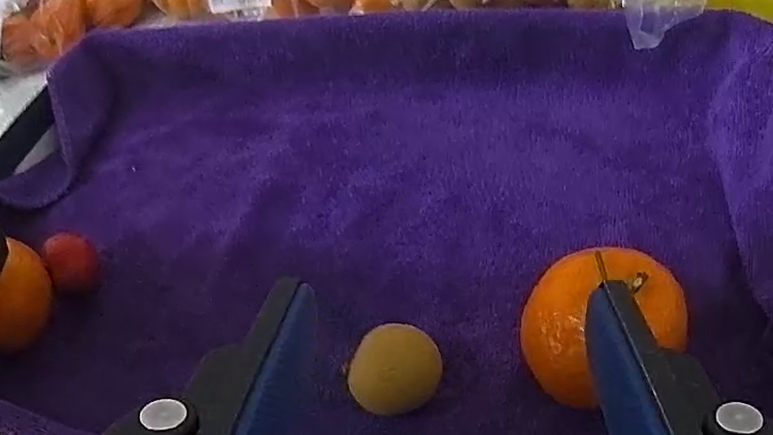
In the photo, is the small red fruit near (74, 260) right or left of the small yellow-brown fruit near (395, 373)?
left

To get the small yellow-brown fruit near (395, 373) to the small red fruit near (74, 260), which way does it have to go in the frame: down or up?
up

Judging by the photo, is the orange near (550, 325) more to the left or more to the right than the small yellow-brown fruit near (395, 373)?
right

